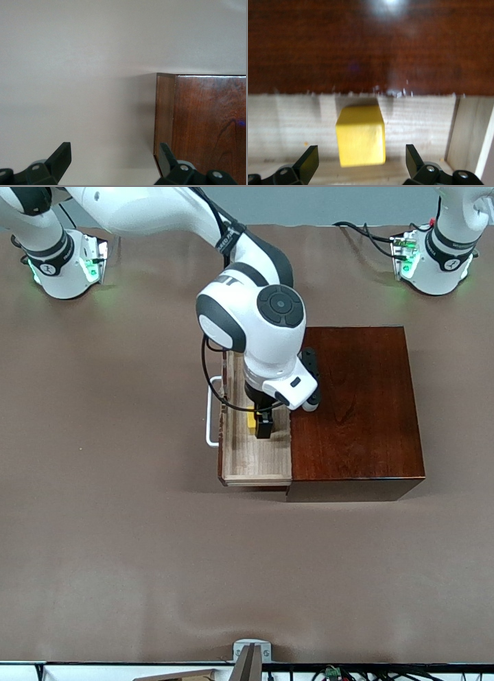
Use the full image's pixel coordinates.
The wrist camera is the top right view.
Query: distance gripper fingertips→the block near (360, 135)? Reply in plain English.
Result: Measured from the fingertips, the block near (360, 135) is 2.4 cm away.
